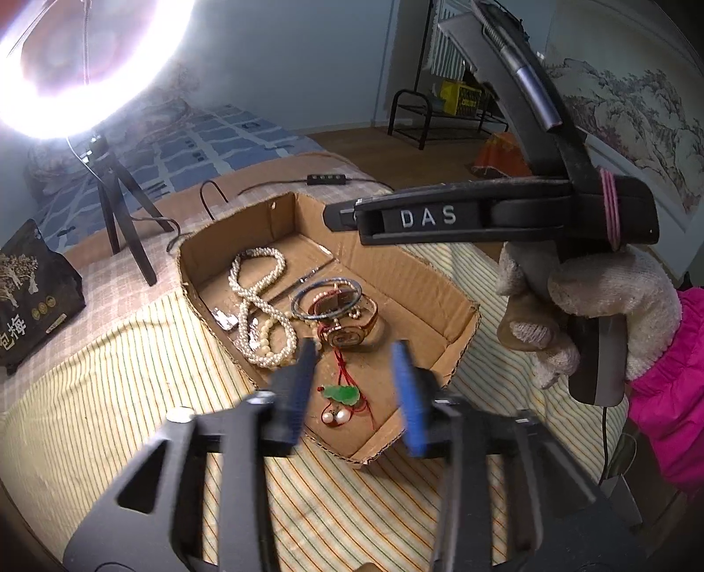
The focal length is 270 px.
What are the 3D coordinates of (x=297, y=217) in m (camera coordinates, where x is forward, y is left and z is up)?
(0.338, 0.071, 0.078)

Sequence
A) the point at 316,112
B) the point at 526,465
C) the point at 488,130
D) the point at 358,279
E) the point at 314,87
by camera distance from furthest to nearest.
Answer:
the point at 488,130 > the point at 316,112 > the point at 314,87 > the point at 358,279 > the point at 526,465

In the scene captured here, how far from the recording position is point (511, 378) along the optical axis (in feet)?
0.767

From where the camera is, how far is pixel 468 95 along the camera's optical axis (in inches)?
64.68

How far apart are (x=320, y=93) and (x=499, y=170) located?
4.081ft

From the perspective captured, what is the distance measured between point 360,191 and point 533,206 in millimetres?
409

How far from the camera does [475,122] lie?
2.387 metres

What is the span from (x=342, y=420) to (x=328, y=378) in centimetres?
4.0

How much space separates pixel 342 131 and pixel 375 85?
1.552 ft

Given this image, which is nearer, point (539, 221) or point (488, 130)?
point (539, 221)

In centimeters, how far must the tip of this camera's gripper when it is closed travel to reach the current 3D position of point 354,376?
10.7

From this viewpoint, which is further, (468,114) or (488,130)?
(488,130)

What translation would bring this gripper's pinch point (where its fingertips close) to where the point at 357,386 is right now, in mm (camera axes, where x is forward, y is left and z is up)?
(88, -4, -56)

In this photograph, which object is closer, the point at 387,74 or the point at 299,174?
the point at 299,174

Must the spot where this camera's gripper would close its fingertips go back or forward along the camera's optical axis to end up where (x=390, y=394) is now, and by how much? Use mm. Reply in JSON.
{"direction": "forward", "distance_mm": 86}

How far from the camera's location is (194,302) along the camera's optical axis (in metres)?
0.204

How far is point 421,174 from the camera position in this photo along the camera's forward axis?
1.362 meters

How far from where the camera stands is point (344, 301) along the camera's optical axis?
26.9 cm

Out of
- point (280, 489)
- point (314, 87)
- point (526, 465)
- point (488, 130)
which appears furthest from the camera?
point (488, 130)

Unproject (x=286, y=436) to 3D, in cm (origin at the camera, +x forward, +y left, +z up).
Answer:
(6.4, 1.8, -4.4)

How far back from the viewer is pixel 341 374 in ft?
0.735

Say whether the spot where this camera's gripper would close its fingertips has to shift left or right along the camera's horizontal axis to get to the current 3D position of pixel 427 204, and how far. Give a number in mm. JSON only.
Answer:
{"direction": "right", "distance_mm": 26}

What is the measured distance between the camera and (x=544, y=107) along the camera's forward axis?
0.062 metres

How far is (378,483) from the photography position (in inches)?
6.57

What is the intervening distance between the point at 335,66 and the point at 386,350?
1.886 metres

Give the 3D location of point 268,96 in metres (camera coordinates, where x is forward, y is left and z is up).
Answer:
(1.314, 0.511, 1.099)
